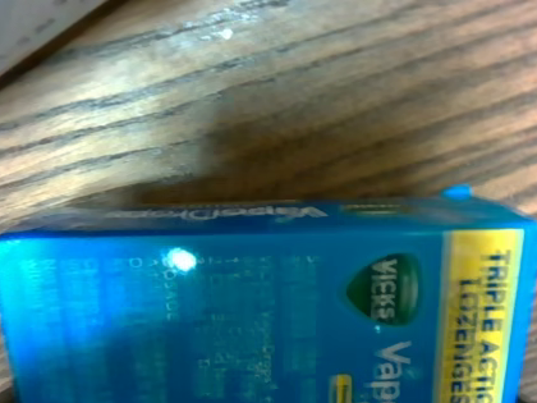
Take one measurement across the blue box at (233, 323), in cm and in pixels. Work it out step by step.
Physical size ≈ 7.9 cm
Edges: (1, 323), (528, 323)
Size in pixels = 528 − 1 = 527 px
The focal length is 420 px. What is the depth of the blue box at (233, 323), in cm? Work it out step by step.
Distance = focal length × physical size ÷ size in pixels = 420 × 7.9 ÷ 527 = 6.3 cm
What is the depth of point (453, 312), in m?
0.06
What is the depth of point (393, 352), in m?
0.06
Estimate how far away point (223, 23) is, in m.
0.08
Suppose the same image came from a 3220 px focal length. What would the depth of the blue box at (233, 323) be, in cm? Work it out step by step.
Distance = focal length × physical size ÷ size in pixels = 3220 × 7.9 ÷ 527 = 48.3 cm
